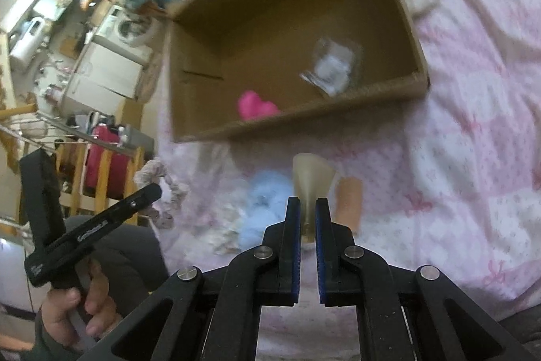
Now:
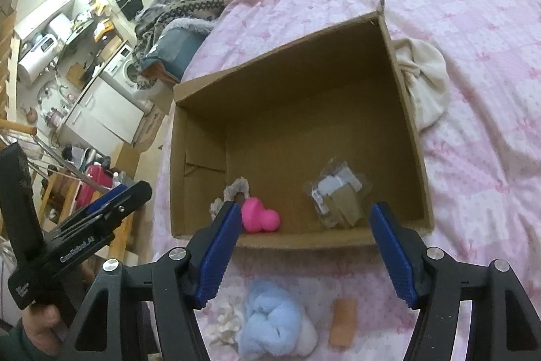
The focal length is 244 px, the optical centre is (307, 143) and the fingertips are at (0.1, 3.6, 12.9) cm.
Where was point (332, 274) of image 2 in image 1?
[334, 157]
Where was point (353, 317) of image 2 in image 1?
[358, 202]
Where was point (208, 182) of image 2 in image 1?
[206, 89]
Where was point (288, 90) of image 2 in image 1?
out of view
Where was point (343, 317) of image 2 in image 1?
[348, 202]
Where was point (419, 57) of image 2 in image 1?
out of view
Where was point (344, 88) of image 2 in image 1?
out of view
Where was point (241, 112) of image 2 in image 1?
[234, 18]
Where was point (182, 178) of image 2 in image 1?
[180, 84]
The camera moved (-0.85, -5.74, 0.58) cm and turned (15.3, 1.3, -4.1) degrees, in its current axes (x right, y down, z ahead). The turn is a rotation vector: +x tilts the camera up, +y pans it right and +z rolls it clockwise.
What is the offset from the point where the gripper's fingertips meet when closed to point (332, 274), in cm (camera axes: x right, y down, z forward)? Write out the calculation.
Match in image 1: (334, 157)
Lens distortion: too large to triangulate
Estimated depth ≈ 22.9 cm
Right of the camera ≈ 2.6 cm
Down from the camera ≈ 13.7 cm
From the fingertips = (right, down, depth) - fingertips = (2.6, 13.7, 22.9) - (0.1, 3.6, 12.9) = (2.5, 10.1, 10.0) cm
Between the fingers? no
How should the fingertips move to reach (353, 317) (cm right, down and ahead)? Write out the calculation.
Match in image 1: (358, 202)
Lens distortion: too large to triangulate
Estimated depth ≈ 18.4 cm
Right of the camera ≈ 4.3 cm
Down from the camera ≈ 16.4 cm
From the fingertips = (right, down, depth) - fingertips = (4.3, 16.4, 18.4) - (0.1, 3.6, 12.9) = (4.2, 12.8, 5.5) cm
Between the fingers? no
